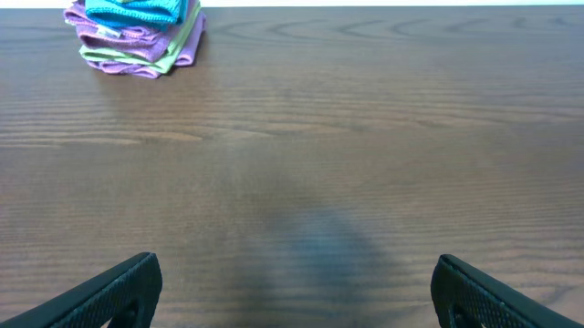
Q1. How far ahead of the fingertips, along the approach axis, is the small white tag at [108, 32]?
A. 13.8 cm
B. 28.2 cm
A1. B

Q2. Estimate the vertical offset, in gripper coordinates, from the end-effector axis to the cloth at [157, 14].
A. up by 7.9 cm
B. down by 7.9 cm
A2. A

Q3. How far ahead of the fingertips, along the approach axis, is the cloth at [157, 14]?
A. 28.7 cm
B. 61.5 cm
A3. A

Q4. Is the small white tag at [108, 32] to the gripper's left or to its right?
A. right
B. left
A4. B

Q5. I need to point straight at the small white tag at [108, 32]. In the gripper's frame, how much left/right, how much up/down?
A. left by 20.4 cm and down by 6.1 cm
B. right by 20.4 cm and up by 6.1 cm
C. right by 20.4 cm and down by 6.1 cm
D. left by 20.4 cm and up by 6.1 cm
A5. D

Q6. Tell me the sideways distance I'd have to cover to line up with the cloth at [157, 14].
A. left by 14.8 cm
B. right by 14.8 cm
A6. A

